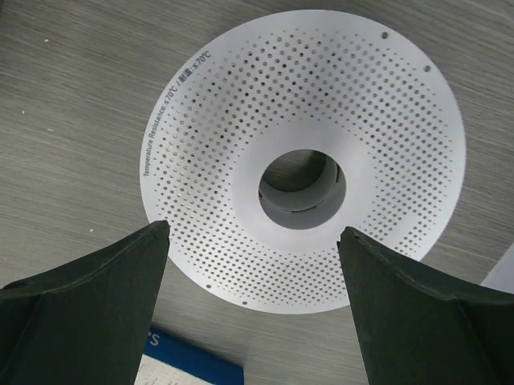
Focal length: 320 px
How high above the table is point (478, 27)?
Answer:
0 millimetres.
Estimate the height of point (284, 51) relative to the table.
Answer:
66 millimetres.
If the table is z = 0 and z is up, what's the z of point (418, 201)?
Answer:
68 millimetres.
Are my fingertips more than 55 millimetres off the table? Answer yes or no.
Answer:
Yes.
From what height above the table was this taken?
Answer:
246 millimetres.
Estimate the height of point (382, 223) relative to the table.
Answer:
68 millimetres.
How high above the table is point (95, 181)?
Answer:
0 millimetres.
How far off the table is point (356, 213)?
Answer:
68 millimetres.
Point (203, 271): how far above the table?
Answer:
67 millimetres.
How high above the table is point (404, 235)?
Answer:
69 millimetres.
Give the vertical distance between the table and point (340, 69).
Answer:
66 millimetres.
